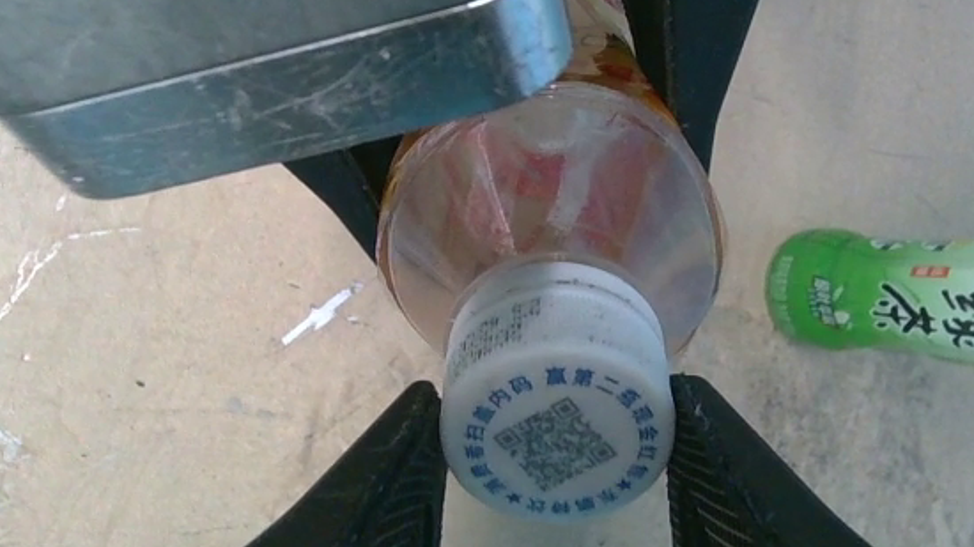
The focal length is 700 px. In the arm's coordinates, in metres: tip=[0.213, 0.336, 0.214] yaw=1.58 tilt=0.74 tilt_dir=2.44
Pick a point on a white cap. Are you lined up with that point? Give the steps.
White cap: at (556, 422)
Where the gripper would land if it went straight down: (556, 414)
Gap right in the image: about -0.006 m
Gap up in the image: about 0.002 m
Image right, in the arm's axes = (cos(yaw), sin(yaw)) = (cos(1.58), sin(1.58)) = (-0.009, 1.000)
Image up, in the arm's axes = (-sin(yaw), cos(yaw)) = (-1.000, -0.009)
Move = gap right * image right + gap up * image up = -0.006 * (-0.009, 1.000) + 0.002 * (-1.000, -0.009) = (-0.002, -0.006) m
New position = tip + move = (0.213, 0.336) + (-0.002, -0.006) = (0.211, 0.330) m
Distance to move = sqrt((-0.002)^2 + (-0.006)^2) = 0.006 m
Lined up (within 0.02 m)? 0.006 < 0.02, so yes
